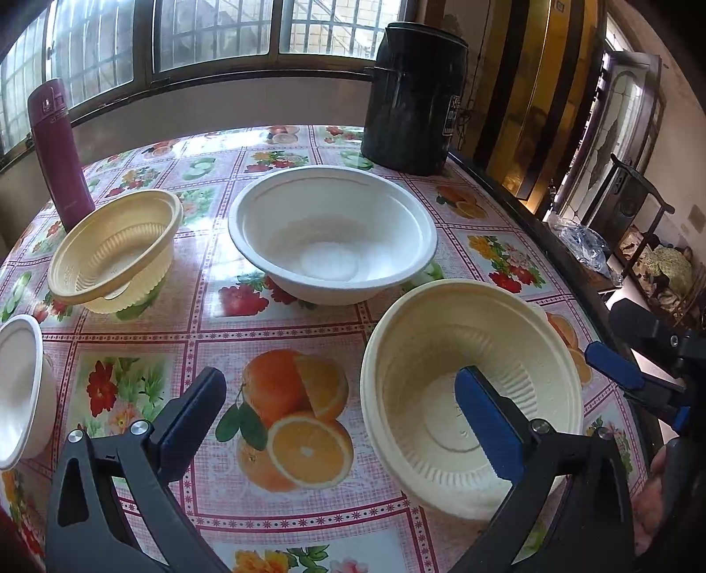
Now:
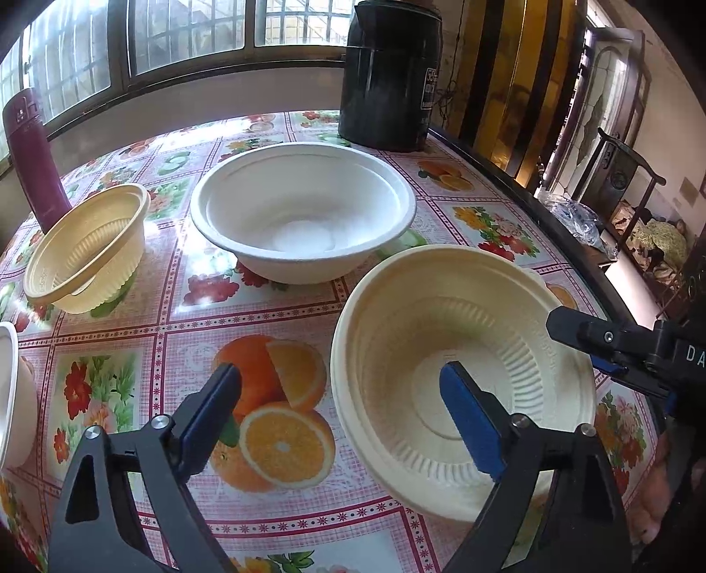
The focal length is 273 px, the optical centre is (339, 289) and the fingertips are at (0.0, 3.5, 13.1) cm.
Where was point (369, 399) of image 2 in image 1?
[386, 412]
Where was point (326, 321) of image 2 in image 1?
[349, 341]
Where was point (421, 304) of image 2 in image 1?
[436, 331]
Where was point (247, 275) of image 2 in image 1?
[277, 291]
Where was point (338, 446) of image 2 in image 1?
[356, 453]
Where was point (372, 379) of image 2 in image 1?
[390, 397]
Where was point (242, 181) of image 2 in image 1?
[273, 200]
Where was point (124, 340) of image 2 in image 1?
[153, 344]
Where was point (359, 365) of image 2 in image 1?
[382, 384]
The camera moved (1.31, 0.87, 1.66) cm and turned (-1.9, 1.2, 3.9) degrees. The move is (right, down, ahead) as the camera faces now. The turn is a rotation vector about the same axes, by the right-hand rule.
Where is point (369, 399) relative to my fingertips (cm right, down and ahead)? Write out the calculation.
In image 1: (386, 412)
Lens distortion: too large to triangulate
Depth by eye ≈ 12.4 cm
Right of the camera ≈ 1.5 cm
Down from the camera ≈ 5.3 cm
Offset = (right, down, depth) - fingertips = (1.5, 5.3, 12.4) - (0.0, 3.5, 13.1) = (1.5, 1.8, -0.7) cm
Would the fingertips close on that exact spot? maybe
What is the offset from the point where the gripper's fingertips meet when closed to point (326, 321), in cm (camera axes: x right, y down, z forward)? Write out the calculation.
In image 1: (349, 341)
Lens distortion: small
Corrected for the turn = (349, 341) rotated by (1.9, -1.2, -3.9) degrees = (346, 331)
Disparity in x = 346 - 326 = 20 px
Pixels from centre = 346 - 339 = 7 px
Depth = (focal length × move right - pixels from centre × move ahead) / disparity = (273 × 1.31 - 7 × 1.66) / 20 = (357.63 - 11.62) / 20 = 346.01 / 20 = 17.3 cm
Right of the camera = (x - centre x) × depth / focal length = (326 - 339) × 17.3 / 273 = -0.8 cm
Down from the camera = (y - centre y) × depth / focal length = (321 - 289) × 17.3 / 273 = 2.0 cm
Offset = (right, down, depth) - fingertips = (-0.8, 2.0, 17.3) - (0.0, 3.5, 13.1) = (-0.8, -1.5, 4.2) cm
Would the fingertips close on that exact spot? no
